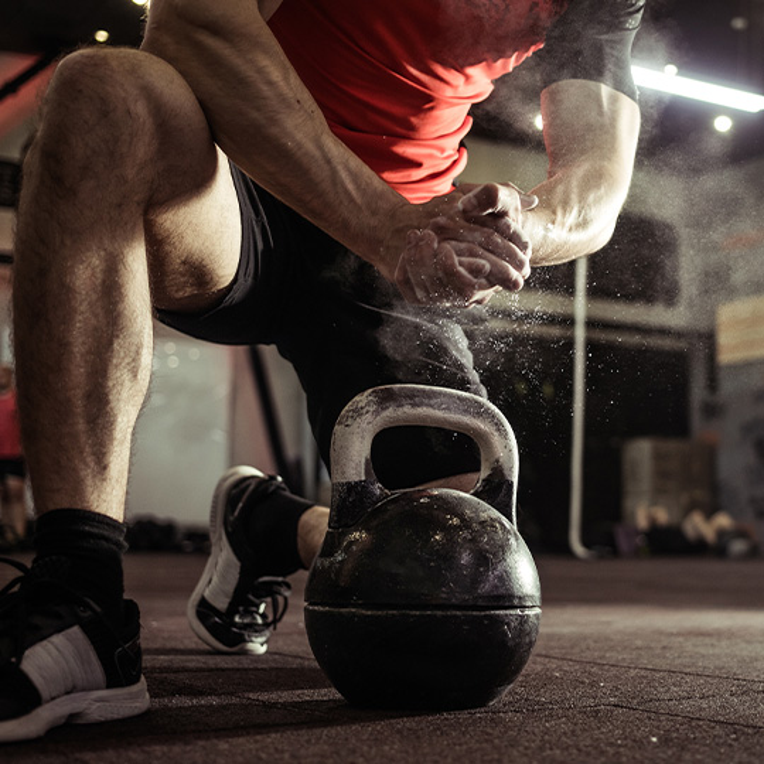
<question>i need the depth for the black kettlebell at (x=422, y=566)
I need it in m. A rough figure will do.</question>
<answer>1.3 meters</answer>
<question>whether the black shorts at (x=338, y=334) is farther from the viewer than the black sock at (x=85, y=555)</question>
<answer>Yes</answer>
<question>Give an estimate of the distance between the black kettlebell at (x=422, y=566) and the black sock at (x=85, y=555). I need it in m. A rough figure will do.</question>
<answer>0.3 meters</answer>
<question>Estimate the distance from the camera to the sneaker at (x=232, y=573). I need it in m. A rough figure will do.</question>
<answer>1.7 meters</answer>
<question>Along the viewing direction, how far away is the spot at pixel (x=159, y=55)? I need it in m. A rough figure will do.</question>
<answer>1.3 meters</answer>
